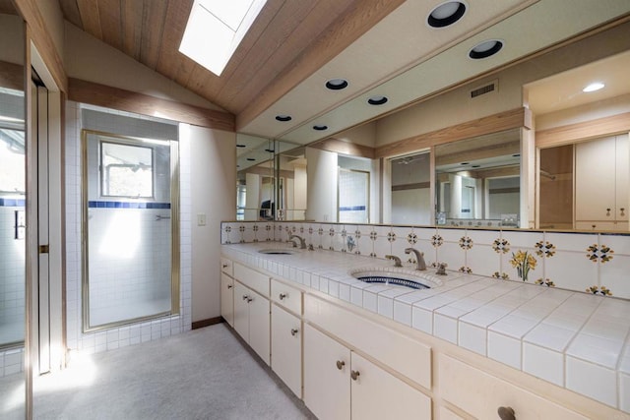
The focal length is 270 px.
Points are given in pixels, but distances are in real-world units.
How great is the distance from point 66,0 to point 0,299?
186 cm

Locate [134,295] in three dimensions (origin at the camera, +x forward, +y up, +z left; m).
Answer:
(2.54, -0.82, 1.72)

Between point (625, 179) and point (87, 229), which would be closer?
point (625, 179)

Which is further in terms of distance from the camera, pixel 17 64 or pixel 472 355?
pixel 17 64

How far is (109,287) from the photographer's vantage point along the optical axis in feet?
7.99

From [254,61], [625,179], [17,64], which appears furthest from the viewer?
[254,61]

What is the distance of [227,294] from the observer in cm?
244

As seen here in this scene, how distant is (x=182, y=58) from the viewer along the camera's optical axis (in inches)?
80.4

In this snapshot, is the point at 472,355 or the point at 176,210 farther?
the point at 176,210

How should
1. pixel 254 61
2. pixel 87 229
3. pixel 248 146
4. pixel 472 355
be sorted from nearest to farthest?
pixel 472 355, pixel 254 61, pixel 87 229, pixel 248 146

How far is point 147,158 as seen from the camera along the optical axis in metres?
2.55

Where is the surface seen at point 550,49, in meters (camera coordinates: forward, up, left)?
(1.09, 0.66, -0.97)

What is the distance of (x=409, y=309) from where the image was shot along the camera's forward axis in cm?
86

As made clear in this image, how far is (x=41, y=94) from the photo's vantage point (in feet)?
6.07

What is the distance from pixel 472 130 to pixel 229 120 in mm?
2218

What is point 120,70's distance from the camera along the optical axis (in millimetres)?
2203

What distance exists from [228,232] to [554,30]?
2603 mm

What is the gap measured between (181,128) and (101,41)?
83 centimetres

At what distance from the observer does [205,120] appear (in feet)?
8.44

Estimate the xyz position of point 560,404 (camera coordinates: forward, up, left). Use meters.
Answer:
(0.57, -0.42, -0.53)

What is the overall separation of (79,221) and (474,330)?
2.61 metres

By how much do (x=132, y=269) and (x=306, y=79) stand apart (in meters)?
2.39

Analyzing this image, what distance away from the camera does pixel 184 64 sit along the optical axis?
2107 mm
